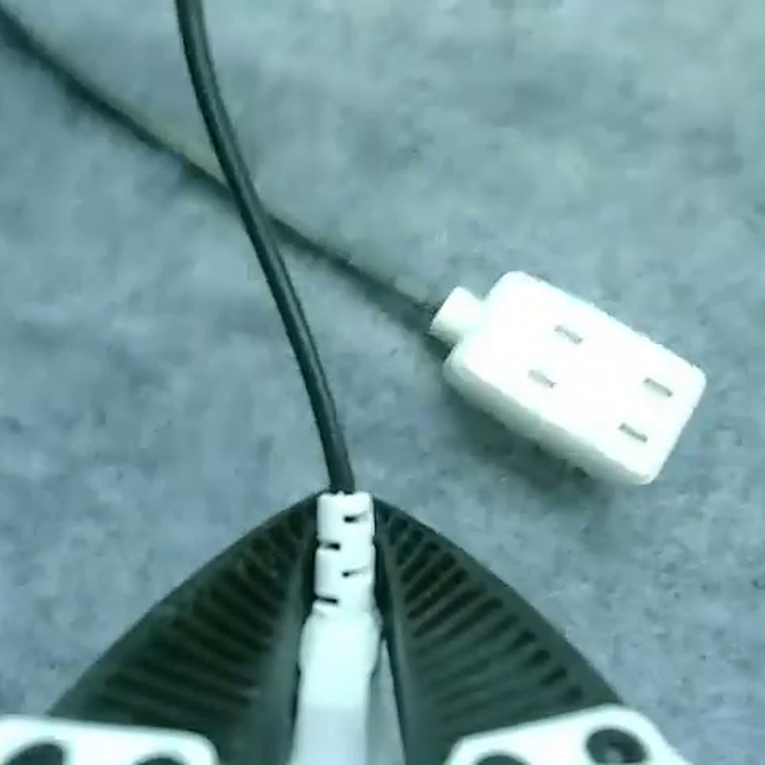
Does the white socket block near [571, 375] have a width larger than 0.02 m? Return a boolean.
true
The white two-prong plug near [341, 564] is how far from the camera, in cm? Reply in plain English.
Relative to the camera, the white two-prong plug near [341, 564] sits at a depth of 11.2 cm.
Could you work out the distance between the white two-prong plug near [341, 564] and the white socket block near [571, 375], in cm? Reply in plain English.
Straight-line distance, the white two-prong plug near [341, 564] to the white socket block near [571, 375]: 6.6 cm.
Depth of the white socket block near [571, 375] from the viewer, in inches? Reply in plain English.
The distance from the camera to the white socket block near [571, 375] is 5.9 in.
